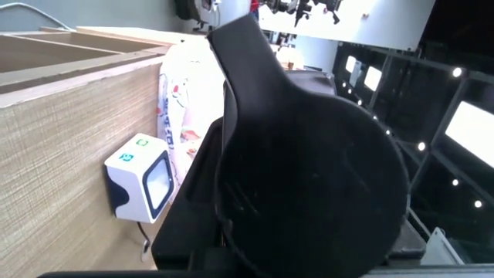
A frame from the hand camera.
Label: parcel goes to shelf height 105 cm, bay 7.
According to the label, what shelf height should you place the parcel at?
The parcel should go at a shelf height of 105 cm.
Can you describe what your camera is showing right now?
A large black gripper part fills the middle of the view, with a small white box-shaped device beside a wooden surface on the left and bright lights against a dark background on the right.
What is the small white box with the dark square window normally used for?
Scanning barcodes or QR codes
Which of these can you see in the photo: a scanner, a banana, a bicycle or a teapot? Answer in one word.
Scanner
How far should the jaws open to grab the scanner seen at (140, 181) (cm)? Return JSON.
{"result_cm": 10.9}
